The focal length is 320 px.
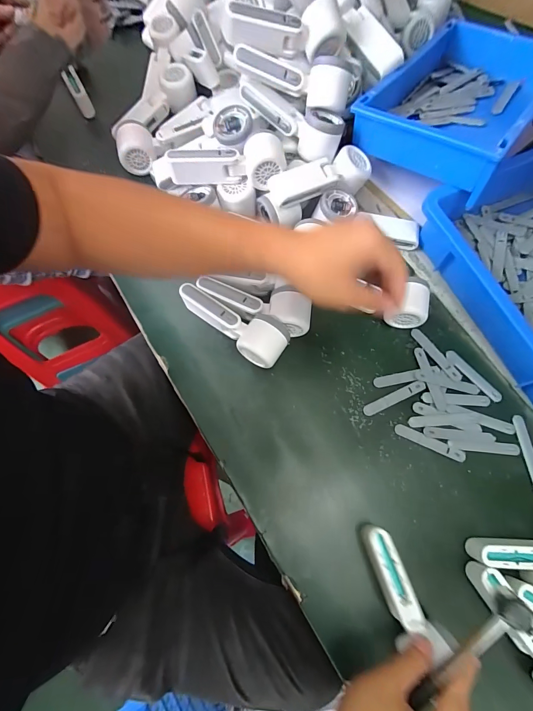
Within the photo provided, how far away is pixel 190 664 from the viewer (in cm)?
39.4

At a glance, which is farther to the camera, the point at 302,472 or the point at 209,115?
the point at 209,115

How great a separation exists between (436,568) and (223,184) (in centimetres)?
60.3

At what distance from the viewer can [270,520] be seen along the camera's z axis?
39.4 centimetres

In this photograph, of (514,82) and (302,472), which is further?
(514,82)

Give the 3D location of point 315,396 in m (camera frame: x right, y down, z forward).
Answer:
(0.070, 0.062, 0.455)

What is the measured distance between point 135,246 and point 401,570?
0.454 metres

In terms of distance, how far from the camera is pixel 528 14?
0.731 meters

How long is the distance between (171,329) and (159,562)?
31.9cm

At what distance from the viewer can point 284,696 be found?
39.2 centimetres

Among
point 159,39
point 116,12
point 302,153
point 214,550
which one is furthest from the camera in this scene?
point 116,12

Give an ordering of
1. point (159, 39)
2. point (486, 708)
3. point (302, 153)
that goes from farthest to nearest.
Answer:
point (159, 39)
point (302, 153)
point (486, 708)

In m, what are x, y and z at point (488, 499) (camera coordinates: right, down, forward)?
(0.290, 0.192, 0.400)

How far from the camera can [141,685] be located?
374mm

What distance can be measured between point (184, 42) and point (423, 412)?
2.511 ft

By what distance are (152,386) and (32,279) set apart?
42.3 cm

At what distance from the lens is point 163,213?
0.339 meters

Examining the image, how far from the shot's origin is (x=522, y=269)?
0.511 meters

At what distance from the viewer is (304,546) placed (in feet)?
1.255

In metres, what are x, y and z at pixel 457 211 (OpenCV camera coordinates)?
(0.306, -0.225, 0.535)

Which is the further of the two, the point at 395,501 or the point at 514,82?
the point at 514,82

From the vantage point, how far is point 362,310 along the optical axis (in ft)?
1.614

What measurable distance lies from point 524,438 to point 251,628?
0.461 metres
